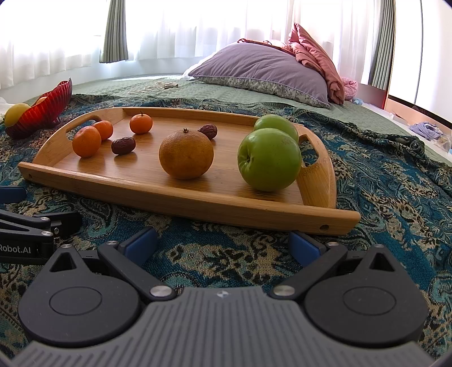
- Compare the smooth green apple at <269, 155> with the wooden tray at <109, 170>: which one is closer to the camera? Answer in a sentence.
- The smooth green apple is closer.
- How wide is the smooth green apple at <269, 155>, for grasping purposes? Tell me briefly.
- Best guess: 6 cm.
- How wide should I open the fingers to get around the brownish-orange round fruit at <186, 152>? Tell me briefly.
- Somewhere near 5 cm.
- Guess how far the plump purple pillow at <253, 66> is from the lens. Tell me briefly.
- About 83 cm from the camera.
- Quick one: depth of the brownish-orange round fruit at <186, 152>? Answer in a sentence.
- I'd say 18 cm.
